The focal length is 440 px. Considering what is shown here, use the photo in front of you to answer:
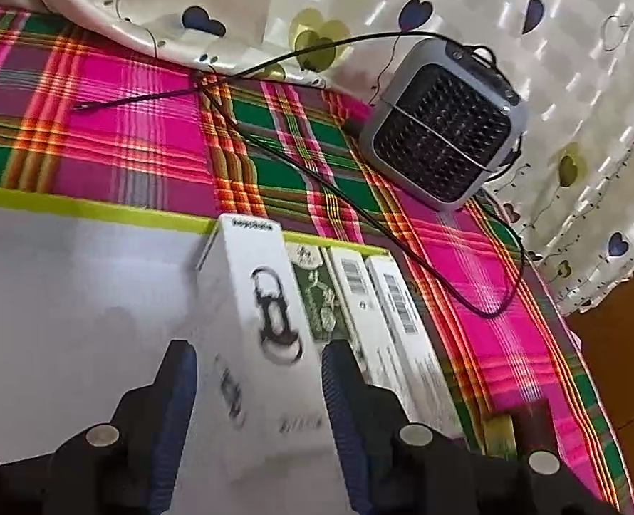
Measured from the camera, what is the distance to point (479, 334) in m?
0.309

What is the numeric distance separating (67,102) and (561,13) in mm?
554

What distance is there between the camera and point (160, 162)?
257mm

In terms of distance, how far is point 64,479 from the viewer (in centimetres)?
6.0

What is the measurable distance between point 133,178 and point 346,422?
0.657ft

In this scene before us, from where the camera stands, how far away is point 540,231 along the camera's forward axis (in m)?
0.735

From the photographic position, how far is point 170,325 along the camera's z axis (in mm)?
186

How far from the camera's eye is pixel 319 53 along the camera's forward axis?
424 mm

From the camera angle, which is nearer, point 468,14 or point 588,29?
point 468,14

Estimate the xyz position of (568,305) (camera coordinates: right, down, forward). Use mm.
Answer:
(559, 110, 848)

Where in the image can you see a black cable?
(337, 194)

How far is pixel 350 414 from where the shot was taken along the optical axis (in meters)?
0.093

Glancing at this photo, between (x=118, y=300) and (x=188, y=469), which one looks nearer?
(x=188, y=469)

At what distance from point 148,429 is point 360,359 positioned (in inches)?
4.77

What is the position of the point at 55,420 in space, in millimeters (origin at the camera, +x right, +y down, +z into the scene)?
(-95, 63, 134)

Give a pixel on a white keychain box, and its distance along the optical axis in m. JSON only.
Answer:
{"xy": [266, 336], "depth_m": 0.158}

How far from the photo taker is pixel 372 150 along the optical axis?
376 millimetres

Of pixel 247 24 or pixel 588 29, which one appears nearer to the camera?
pixel 247 24

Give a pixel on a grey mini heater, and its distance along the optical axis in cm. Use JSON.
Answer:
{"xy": [447, 133], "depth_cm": 34.5}

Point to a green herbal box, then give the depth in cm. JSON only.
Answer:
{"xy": [317, 300], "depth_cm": 19.8}
